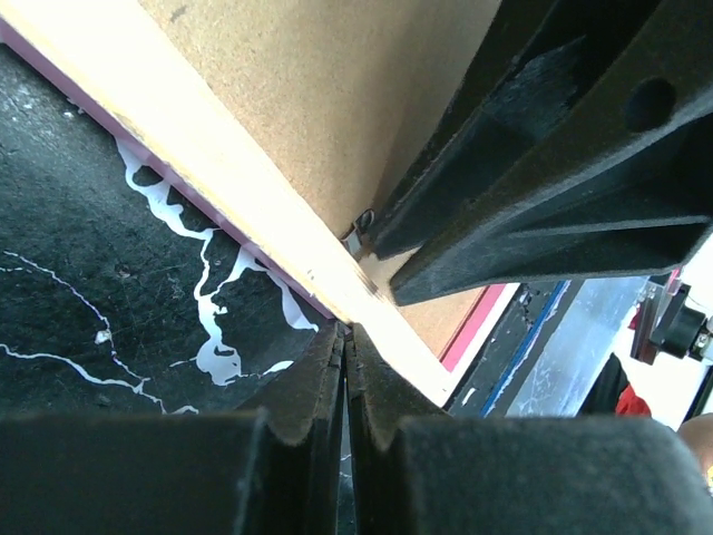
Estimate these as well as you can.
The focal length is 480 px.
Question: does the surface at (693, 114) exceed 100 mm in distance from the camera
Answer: no

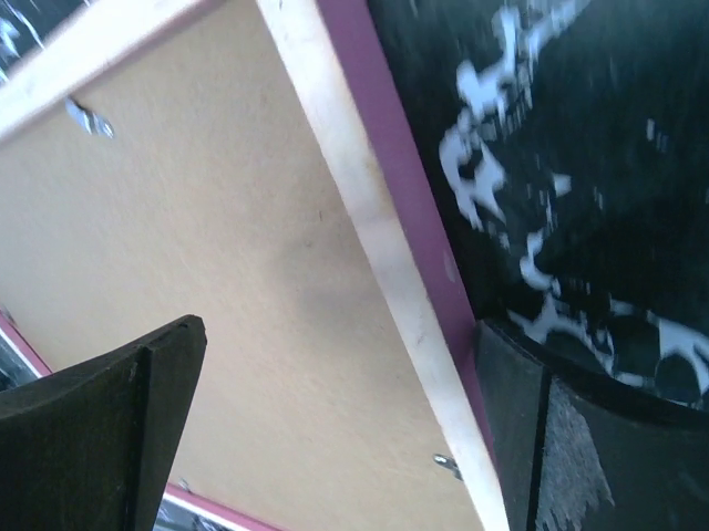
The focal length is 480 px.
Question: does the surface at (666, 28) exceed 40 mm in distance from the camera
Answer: yes

